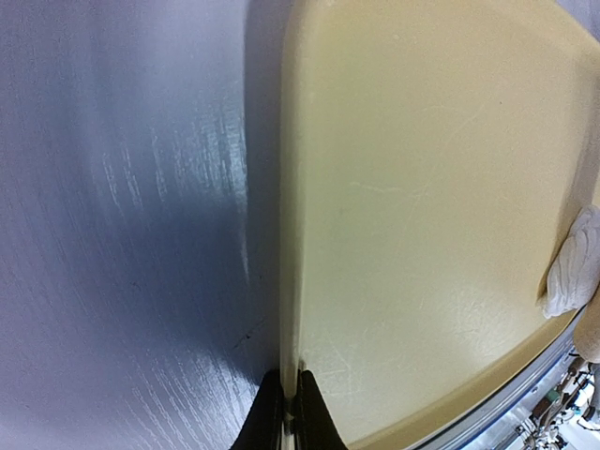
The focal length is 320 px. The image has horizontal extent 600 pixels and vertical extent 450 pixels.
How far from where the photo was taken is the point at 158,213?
0.062m

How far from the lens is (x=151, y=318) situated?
70 millimetres

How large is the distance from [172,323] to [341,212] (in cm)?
5.0

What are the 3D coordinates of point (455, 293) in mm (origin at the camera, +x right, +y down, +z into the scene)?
(66, 30, 115)

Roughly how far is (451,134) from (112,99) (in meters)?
0.085

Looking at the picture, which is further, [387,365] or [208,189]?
[387,365]

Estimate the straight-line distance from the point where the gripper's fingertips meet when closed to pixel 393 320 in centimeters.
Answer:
4.0

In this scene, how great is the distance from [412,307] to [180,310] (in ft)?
0.255

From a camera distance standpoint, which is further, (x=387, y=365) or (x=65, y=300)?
(x=387, y=365)

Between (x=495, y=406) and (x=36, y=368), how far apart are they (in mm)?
370

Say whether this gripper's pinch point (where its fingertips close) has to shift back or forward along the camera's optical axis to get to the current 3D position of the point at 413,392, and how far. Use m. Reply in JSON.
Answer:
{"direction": "forward", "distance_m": 0.047}

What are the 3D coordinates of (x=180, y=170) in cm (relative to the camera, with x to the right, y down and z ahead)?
(-2.2, -1.0, 6.0)

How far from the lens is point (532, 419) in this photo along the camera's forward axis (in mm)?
542

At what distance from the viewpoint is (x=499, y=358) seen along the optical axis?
0.613 ft

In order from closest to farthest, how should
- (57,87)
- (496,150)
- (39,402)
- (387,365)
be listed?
(57,87) → (39,402) → (496,150) → (387,365)

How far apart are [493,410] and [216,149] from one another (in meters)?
0.363

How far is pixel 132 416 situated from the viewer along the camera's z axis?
0.081m

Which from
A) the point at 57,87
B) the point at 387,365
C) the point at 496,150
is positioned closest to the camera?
the point at 57,87

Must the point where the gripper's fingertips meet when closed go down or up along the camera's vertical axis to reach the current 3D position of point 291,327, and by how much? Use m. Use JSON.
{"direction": "up", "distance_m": 0.022}

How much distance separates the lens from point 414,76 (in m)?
0.070

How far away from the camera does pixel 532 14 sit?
7.6cm

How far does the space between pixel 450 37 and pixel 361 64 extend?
31 millimetres

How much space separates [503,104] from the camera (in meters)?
0.086

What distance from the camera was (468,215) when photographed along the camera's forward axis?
98mm

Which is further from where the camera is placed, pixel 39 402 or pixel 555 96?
pixel 555 96

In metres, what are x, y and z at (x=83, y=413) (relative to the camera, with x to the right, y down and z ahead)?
(-0.067, 0.062, 0.074)

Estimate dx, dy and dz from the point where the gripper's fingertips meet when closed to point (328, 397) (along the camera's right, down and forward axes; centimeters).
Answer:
(1.4, 1.8, 1.7)
